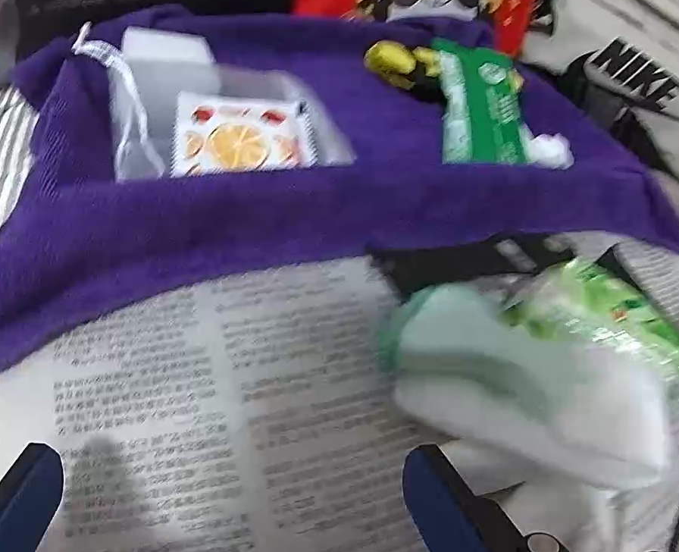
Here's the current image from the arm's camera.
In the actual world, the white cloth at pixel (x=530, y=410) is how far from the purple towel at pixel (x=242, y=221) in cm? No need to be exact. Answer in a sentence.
The direct distance between the white cloth at pixel (x=530, y=410) and the purple towel at pixel (x=242, y=221) works out to 11 centimetres.
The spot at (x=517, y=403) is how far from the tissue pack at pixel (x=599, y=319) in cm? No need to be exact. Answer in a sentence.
The distance from the tissue pack at pixel (x=599, y=319) to the spot at (x=517, y=403) is 5 centimetres.
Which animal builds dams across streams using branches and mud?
A beaver
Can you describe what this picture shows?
A purple cloth with small packets and a clear drawstring pouch on it lies over a surface covered in printed text, with a white and pale green item and a shiny green packet nearby.
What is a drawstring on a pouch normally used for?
Pulling the pouch closed
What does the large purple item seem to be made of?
Soft fabric
